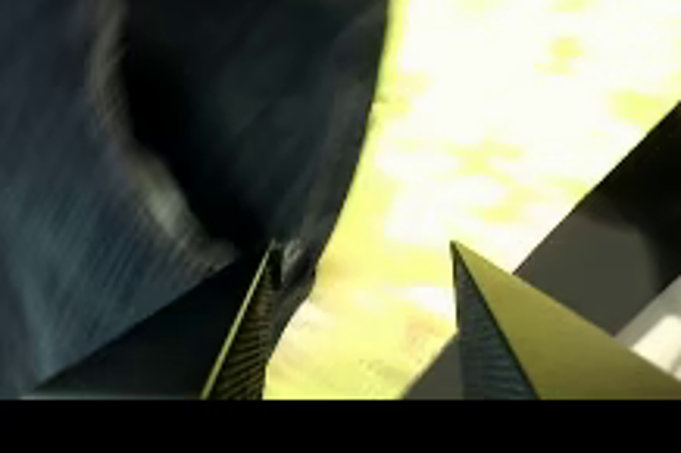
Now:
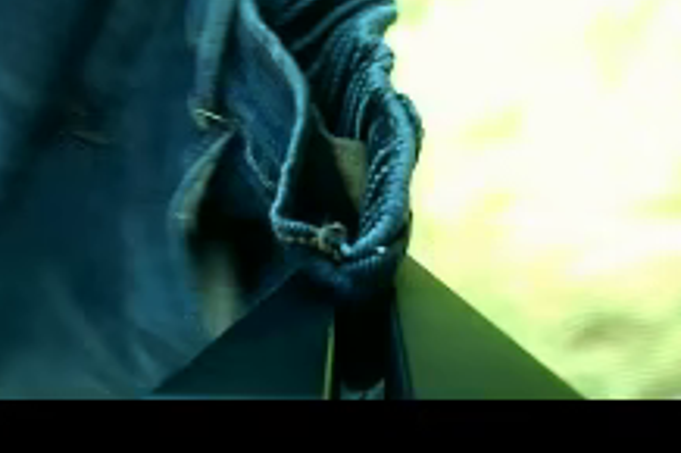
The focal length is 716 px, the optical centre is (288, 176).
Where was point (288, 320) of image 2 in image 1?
on the gripper
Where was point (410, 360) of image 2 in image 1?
on the gripper
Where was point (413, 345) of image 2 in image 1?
on the gripper
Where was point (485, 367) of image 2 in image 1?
on the gripper
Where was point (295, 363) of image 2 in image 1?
on the gripper
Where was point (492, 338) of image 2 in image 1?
on the gripper
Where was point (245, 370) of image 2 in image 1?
on the gripper
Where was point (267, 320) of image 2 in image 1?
on the gripper
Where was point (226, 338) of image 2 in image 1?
on the gripper
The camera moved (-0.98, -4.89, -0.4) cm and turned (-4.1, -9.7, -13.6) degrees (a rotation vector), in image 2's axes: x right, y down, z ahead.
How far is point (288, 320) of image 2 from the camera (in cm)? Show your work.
In image 1: it moves with the camera, so can't triangulate
Depth by eye: about 12.2 cm
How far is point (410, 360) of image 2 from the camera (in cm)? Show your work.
In image 1: it moves with the camera, so can't triangulate
Depth by eye: about 11.2 cm
